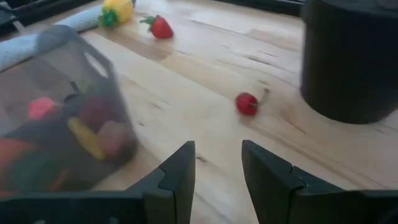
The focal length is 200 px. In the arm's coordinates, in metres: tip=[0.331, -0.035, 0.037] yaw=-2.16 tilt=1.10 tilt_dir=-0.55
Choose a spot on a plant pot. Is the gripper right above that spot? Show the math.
Plant pot: at (351, 59)
Spot straight below the gripper: (220, 189)
Error right in the image: about 0.095 m
Error up in the image: about 0.061 m
Image right, in the arm's axes = (cos(yaw), sin(yaw)) = (cos(-2.16), sin(-2.16)) = (-0.556, -0.831)
Image up, in the arm's axes = (-sin(yaw), cos(yaw)) = (0.831, -0.556)
Move = error right * image right + error up * image up = 0.095 * (-0.556, -0.831) + 0.061 * (0.831, -0.556) = (-0.002, -0.113) m
Target = tip + move = (0.331, -0.035) + (-0.002, -0.113) = (0.329, -0.148) m
Distance to move = sqrt((-0.002)^2 + (-0.113)^2) = 0.113 m
Lined up (within 0.02 m)? 0.113 >= 0.02, so no
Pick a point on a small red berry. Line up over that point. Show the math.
Small red berry: at (246, 103)
Spot straight below the gripper: (220, 189)
Error right in the image: about 0.031 m
Error up in the image: about 0.078 m
Image right, in the arm's axes = (cos(yaw), sin(yaw)) = (cos(-2.16), sin(-2.16)) = (-0.556, -0.831)
Image up, in the arm's axes = (-sin(yaw), cos(yaw)) = (0.831, -0.556)
Move = error right * image right + error up * image up = 0.031 * (-0.556, -0.831) + 0.078 * (0.831, -0.556) = (0.048, -0.069) m
Target = tip + move = (0.331, -0.035) + (0.048, -0.069) = (0.379, -0.104) m
Distance to move = sqrt(0.048^2 + (-0.069)^2) = 0.084 m
Lined up to begin with (within 0.02 m)? 0.084 >= 0.02, so no
